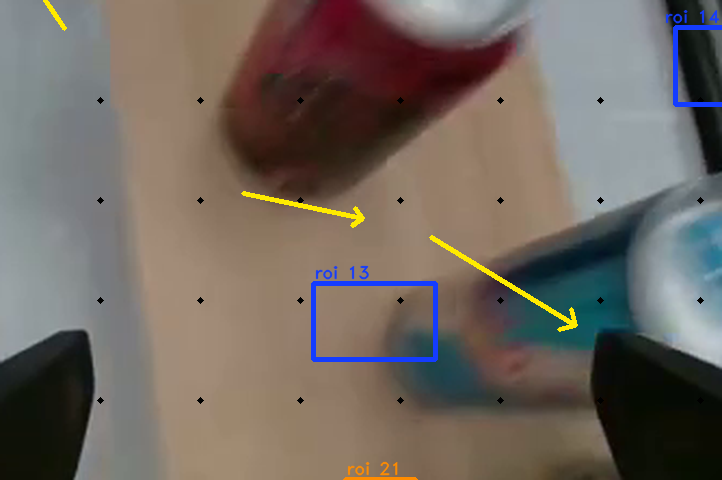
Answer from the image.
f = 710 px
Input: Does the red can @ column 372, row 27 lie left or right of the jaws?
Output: Right
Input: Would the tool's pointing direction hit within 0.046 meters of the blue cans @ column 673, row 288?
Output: No
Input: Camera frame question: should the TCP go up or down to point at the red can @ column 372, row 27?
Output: Up
